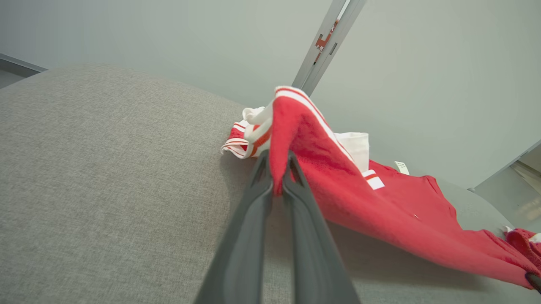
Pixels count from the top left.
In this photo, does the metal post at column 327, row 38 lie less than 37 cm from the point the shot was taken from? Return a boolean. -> False
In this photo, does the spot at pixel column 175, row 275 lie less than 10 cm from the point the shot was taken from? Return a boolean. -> False
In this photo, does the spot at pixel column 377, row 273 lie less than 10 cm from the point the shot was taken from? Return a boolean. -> False
